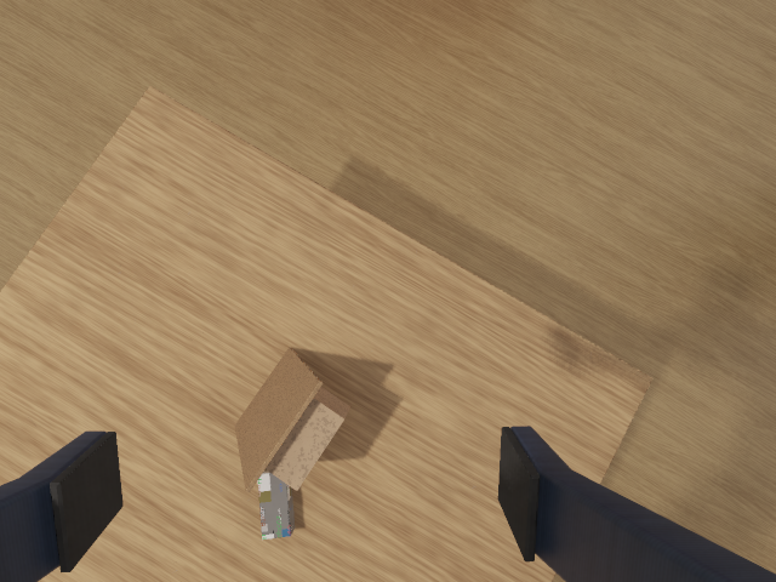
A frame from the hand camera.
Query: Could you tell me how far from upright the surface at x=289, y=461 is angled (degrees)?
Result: 90 degrees.
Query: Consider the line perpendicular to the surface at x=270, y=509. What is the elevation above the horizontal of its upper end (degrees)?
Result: 90 degrees.
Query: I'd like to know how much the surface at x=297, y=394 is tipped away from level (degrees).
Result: 68 degrees.
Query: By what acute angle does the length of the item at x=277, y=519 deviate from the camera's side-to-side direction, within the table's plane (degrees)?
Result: 83 degrees.
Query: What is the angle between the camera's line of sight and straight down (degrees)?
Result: 8 degrees.
